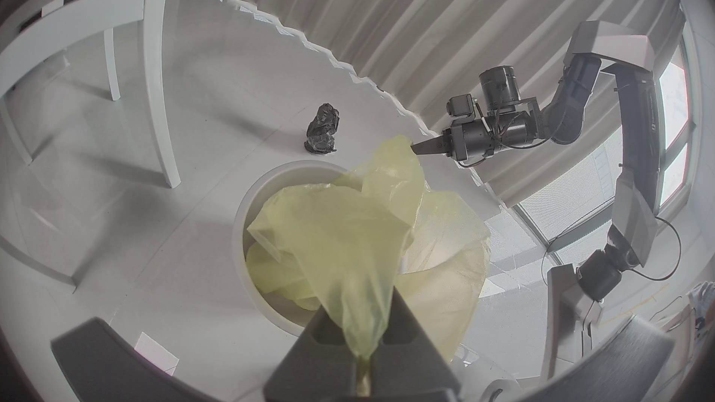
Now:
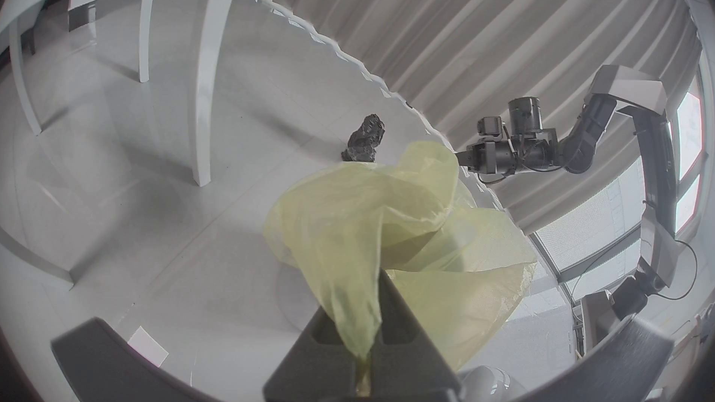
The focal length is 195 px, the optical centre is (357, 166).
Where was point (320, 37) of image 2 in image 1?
[286, 29]
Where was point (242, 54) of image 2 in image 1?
[205, 58]
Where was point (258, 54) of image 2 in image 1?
[221, 56]
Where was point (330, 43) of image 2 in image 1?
[297, 34]
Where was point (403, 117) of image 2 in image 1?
[373, 101]
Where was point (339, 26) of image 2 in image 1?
[304, 16]
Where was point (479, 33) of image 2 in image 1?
[443, 10]
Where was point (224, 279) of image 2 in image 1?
[199, 267]
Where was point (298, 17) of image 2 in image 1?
[263, 12]
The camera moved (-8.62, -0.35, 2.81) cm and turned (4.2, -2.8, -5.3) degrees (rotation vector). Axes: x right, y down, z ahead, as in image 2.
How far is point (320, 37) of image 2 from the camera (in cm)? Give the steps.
Match in image 1: (286, 29)
Lens distortion: too large to triangulate
Estimated depth ~ 115.1 cm
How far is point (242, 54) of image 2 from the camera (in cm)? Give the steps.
Match in image 1: (205, 58)
Lens distortion: too large to triangulate
Estimated depth ~ 61.8 cm
